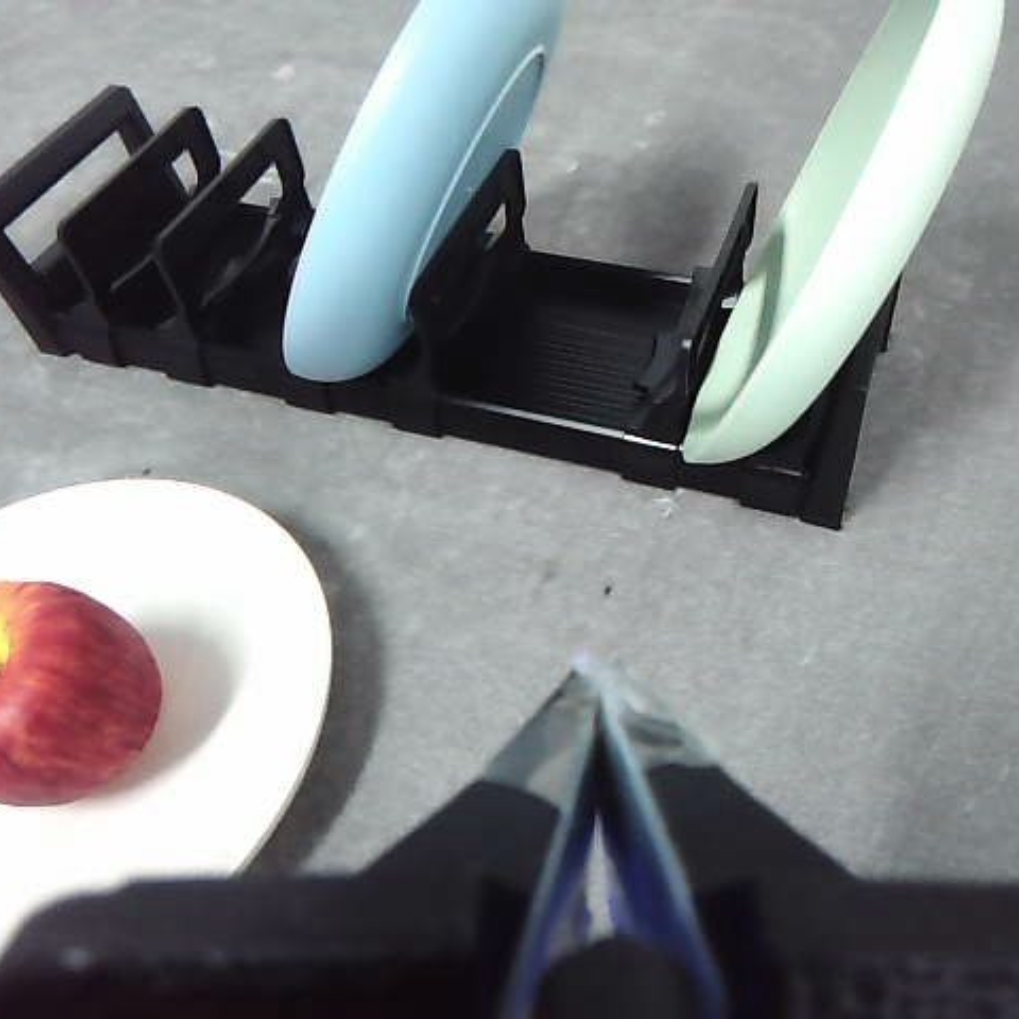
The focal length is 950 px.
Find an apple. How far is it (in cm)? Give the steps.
Pixel: (35, 684)
Edges: (33, 582), (33, 803)
Span in the image = 803 − 582 = 221 px
Actual span ≈ 6.9 cm
Depth = focal length × actual span ÷ span in the image = 950 × 6.9 ÷ 221 = 29.7 cm
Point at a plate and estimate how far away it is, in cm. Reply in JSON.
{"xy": [223, 595], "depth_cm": 38.3}
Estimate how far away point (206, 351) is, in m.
0.45
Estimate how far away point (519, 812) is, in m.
0.09
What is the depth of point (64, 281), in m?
0.47
